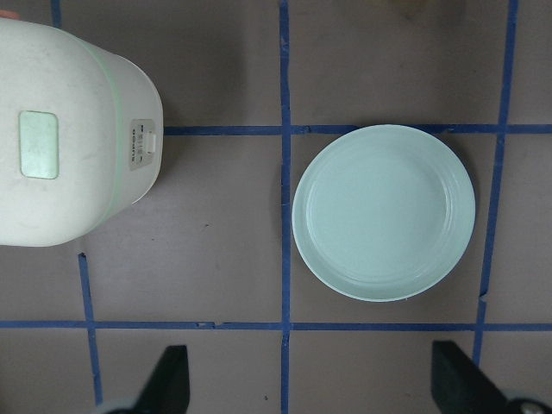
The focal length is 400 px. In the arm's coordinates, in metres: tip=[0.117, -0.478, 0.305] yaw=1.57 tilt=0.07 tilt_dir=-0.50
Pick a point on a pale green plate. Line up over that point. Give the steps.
Pale green plate: pixel (384, 203)
Spot straight below the gripper: (298, 218)
Gap right in the picture ≈ 0.098 m
Gap up in the picture ≈ 0.015 m
Picture right, in the arm's axes = (cos(yaw), sin(yaw)) = (cos(1.57), sin(1.57)) = (0.001, 1.000)
Picture up, in the arm's axes = (-sin(yaw), cos(yaw)) = (-1.000, 0.001)
Move = gap right × picture right + gap up × picture up = 0.098 × (0.001, 1.000) + 0.015 × (-1.000, 0.001) = (-0.015, 0.098) m
Target = tip + move = (0.117, -0.478) + (-0.015, 0.098) = (0.102, -0.380) m
Distance to move = √((-0.015)² + 0.098²) = 0.099 m
Lined up before the move (within 0.02 m)? 0.099 ≥ 0.02, so no
